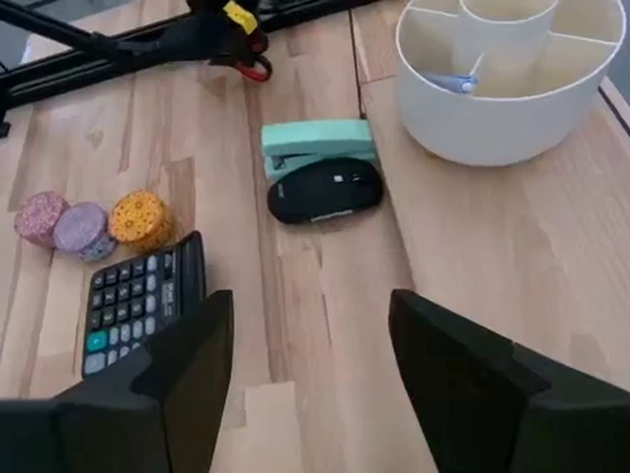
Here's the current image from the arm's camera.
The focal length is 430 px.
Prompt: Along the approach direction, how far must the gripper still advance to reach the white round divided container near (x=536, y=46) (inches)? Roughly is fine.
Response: 9 inches ahead.

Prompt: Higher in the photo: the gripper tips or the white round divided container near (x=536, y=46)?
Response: The white round divided container near (x=536, y=46) is higher in the photo.

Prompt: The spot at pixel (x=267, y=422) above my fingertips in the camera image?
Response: No.

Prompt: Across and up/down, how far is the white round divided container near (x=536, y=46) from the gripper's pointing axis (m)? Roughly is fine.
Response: Move the gripper 0.17 metres right and 0.08 metres up.

